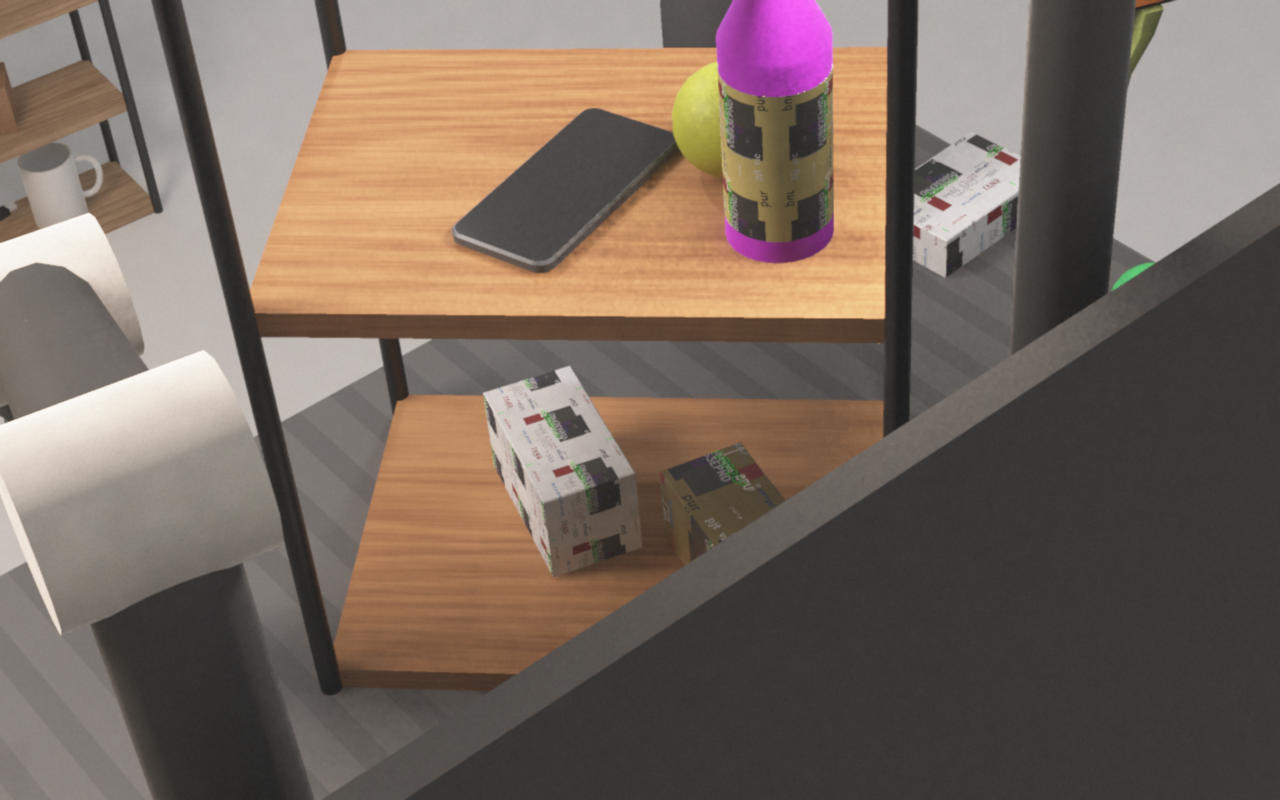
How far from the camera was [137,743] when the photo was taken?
2.927 feet

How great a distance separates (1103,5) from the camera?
0.94 meters

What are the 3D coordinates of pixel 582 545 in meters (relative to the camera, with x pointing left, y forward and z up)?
(0.038, 1.466, -0.097)

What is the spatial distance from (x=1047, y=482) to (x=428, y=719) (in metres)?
0.57

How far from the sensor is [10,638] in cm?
149.0

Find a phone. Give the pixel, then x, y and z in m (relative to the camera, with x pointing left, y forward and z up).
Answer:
(565, 190), at (0.043, 1.280, 0.122)

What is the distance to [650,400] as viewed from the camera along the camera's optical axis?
1602 millimetres

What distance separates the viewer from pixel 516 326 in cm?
121.6

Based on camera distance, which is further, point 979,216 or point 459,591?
point 979,216

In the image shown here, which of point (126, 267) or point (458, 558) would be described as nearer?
point (458, 558)

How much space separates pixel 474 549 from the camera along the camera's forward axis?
1.50 meters

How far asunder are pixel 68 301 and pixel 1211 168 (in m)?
2.50

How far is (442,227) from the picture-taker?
1.27 m

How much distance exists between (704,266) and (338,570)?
42.3cm

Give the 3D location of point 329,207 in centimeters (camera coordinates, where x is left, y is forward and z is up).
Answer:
(18.4, 129.7, 11.4)

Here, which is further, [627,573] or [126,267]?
[126,267]

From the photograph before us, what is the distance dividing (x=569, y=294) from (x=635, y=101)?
19.1cm

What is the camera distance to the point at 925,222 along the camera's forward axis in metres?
1.71
